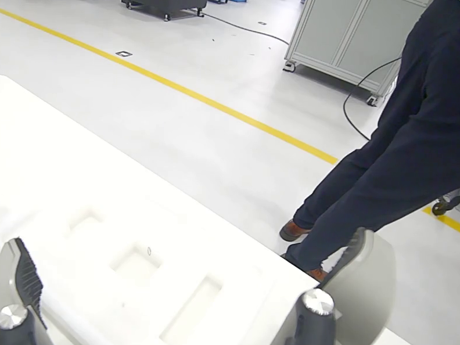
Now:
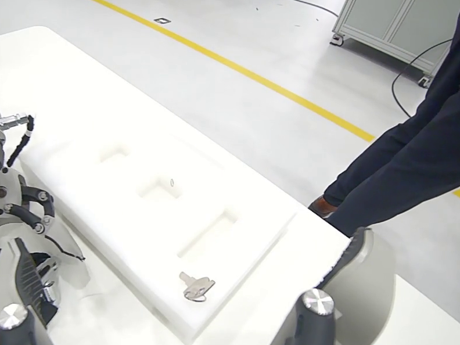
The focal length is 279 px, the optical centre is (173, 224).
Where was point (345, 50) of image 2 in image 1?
[298, 76]
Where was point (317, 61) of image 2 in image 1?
[273, 87]
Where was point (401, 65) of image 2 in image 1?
[349, 87]
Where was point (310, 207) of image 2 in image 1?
[283, 235]
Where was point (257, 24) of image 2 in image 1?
[215, 54]
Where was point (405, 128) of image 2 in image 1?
[362, 153]
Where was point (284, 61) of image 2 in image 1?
[243, 88]
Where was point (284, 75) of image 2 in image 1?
[244, 102]
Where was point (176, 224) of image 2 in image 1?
[157, 299]
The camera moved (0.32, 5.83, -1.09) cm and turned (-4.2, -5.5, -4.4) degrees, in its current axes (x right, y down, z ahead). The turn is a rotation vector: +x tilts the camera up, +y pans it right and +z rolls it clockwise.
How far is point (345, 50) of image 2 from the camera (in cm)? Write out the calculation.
Match in image 1: (298, 76)
Lens distortion: too large to triangulate
Depth by eye ≈ 231.6 cm
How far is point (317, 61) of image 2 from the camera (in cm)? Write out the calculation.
Match in image 1: (273, 87)
Lens distortion: too large to triangulate
Depth by eye ≈ 211.0 cm
